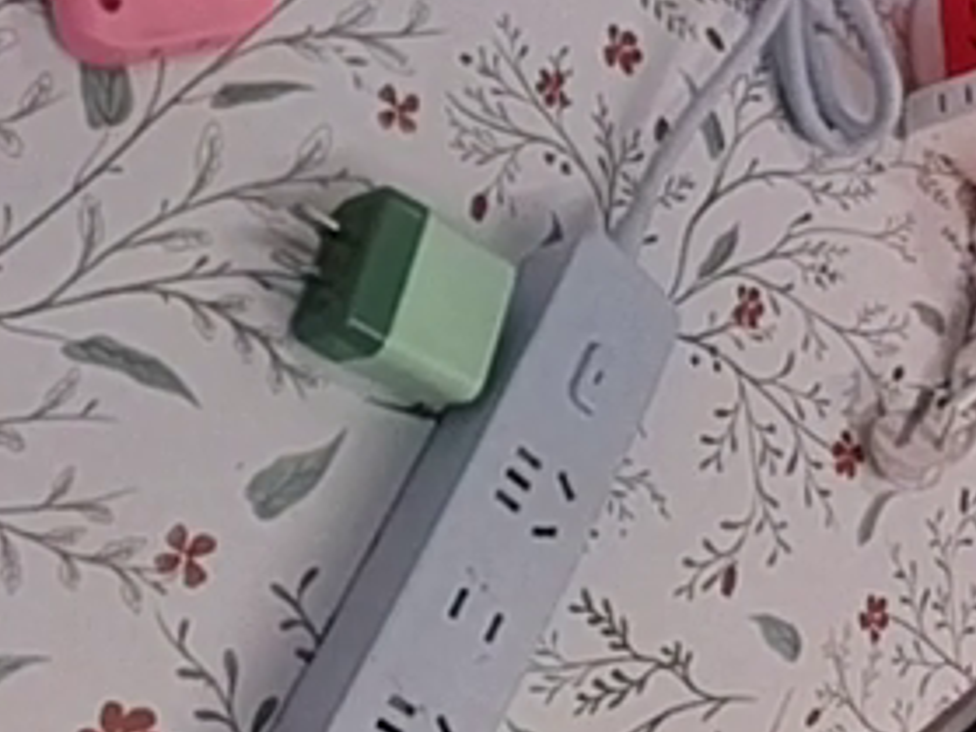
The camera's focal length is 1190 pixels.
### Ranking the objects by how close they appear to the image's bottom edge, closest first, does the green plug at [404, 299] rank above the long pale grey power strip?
no

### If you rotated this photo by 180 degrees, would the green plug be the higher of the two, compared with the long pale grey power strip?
no

